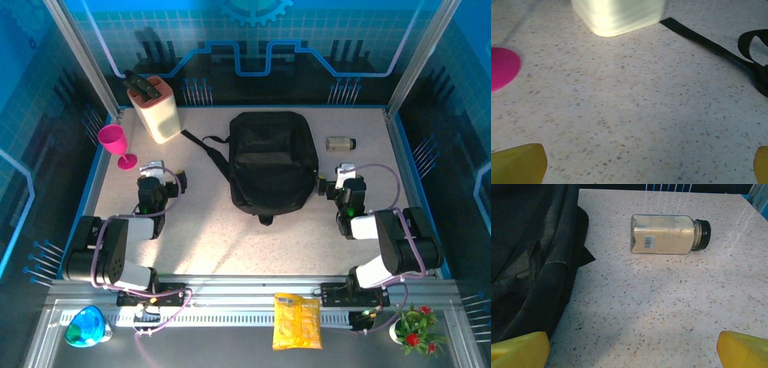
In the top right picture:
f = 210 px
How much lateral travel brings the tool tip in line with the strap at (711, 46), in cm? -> 8.5 cm to the right.
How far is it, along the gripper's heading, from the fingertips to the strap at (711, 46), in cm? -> About 21.6 cm, forward only.
